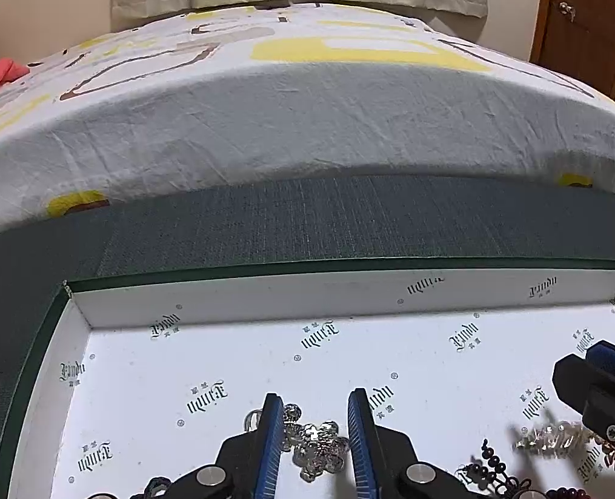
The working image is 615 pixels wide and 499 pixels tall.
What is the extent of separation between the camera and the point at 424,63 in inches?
12.63

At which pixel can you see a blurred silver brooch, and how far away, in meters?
(319,449), 0.127 meters

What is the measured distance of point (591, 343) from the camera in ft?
0.520

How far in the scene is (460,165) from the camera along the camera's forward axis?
347 mm

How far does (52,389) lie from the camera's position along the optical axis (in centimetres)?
13.1

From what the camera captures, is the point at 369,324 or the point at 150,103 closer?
the point at 369,324

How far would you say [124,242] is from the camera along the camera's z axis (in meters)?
0.264

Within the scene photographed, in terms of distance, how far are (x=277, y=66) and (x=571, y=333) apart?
310 mm

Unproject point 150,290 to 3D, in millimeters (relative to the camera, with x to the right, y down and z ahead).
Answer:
(-73, 17, 162)

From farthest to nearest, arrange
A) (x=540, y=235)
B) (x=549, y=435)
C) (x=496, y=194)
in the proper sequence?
(x=496, y=194) → (x=540, y=235) → (x=549, y=435)

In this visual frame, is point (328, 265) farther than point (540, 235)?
No

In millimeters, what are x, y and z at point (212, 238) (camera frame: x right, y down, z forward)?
(-68, -9, 262)

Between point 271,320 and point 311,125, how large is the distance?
0.212 m

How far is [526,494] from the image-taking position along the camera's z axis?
5.6 cm

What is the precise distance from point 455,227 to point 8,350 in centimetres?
32.7

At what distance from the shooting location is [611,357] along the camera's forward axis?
101 mm

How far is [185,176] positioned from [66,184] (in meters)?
0.131

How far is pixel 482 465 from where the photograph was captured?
0.383 ft
